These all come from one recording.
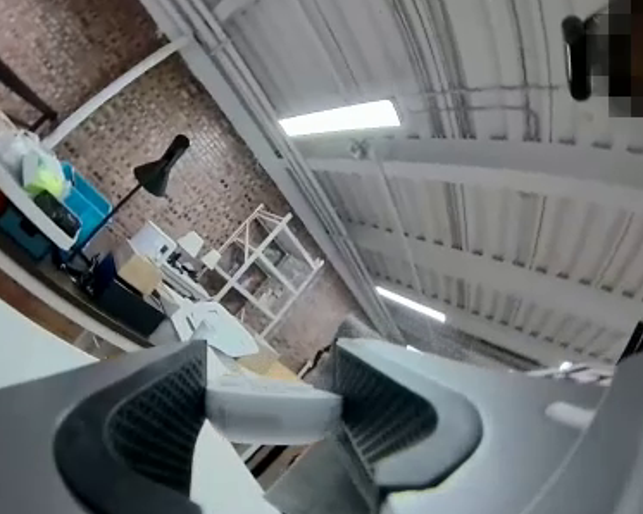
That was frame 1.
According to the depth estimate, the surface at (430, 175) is 205 centimeters from the camera.
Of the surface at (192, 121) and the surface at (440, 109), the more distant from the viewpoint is the surface at (192, 121).
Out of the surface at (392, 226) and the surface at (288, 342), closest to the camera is the surface at (392, 226).
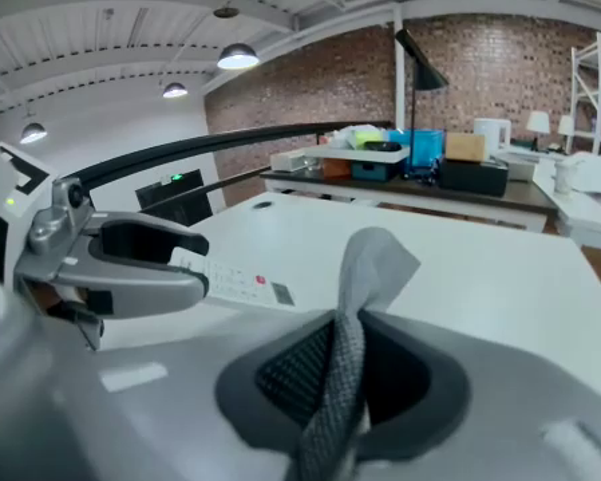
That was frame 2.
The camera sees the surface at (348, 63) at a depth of 215 centimeters.
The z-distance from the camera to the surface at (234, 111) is 433 centimeters.
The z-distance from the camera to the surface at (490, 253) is 22 centimeters.
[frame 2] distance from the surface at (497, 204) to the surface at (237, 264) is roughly 63 centimeters
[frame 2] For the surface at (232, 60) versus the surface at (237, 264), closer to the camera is the surface at (237, 264).
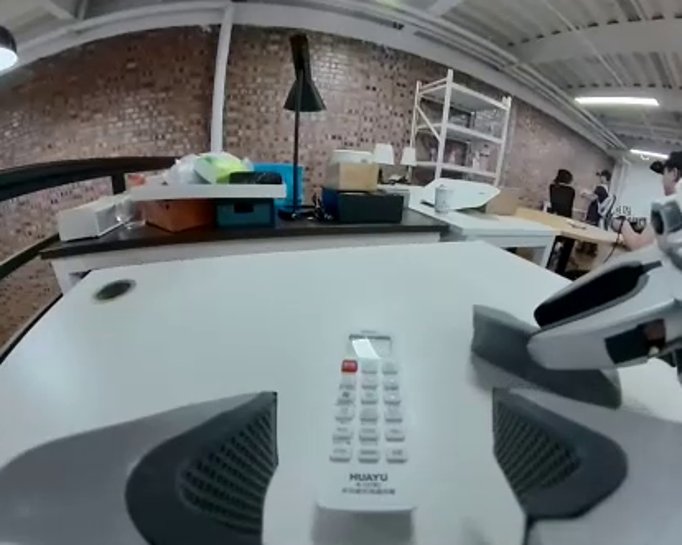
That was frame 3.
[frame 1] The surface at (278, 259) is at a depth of 363 centimeters.
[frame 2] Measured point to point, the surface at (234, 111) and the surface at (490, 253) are 548 centimeters apart.
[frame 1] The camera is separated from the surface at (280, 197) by 338 centimeters.
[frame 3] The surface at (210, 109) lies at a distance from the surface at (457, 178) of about 299 centimeters.
